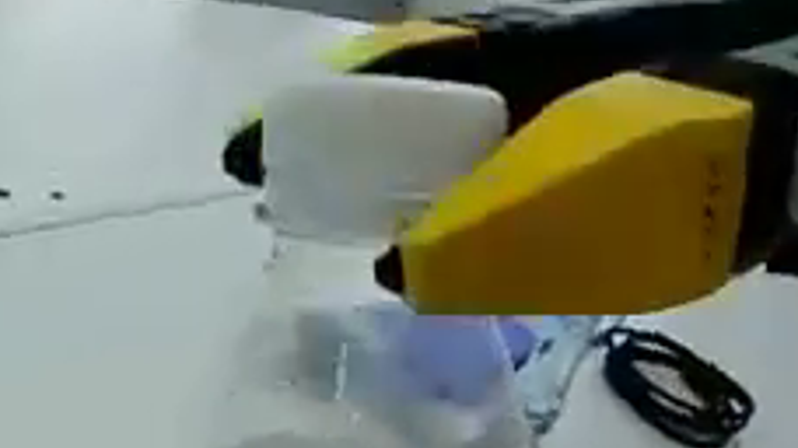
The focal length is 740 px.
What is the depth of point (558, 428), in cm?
37.7
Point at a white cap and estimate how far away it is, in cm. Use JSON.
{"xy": [362, 148], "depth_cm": 8.4}
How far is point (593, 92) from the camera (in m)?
0.089
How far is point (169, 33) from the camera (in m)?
0.848
